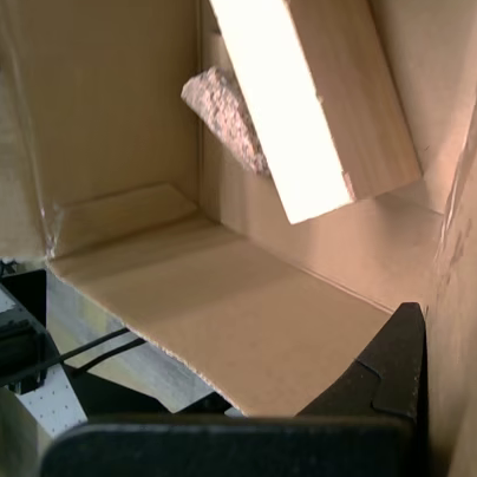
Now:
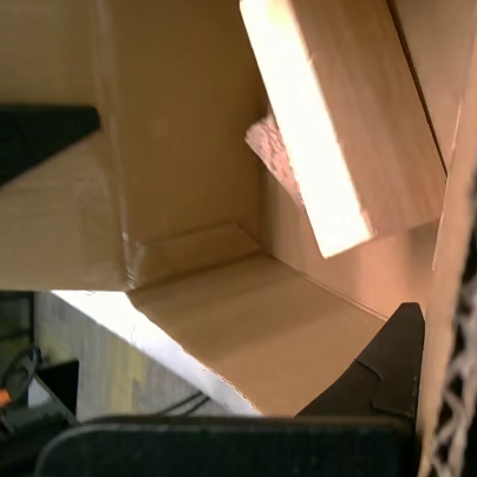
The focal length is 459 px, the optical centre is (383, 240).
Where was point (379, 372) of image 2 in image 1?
on the gripper
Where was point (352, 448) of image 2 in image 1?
on the gripper
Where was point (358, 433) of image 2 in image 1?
on the gripper
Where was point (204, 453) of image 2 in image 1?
on the gripper
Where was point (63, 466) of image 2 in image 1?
on the gripper
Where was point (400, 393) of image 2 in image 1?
on the gripper
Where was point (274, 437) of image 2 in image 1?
on the gripper
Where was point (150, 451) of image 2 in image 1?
on the gripper
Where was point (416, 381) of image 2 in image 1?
on the gripper
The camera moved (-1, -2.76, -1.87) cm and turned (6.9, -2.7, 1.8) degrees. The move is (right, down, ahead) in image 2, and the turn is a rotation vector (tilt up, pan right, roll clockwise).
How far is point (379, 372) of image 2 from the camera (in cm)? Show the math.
Match in image 1: it moves with the camera, so can't triangulate
Depth by eye ≈ 6.9 cm
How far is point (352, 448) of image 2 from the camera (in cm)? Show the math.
Match in image 1: it moves with the camera, so can't triangulate
Depth by eye ≈ 3.4 cm
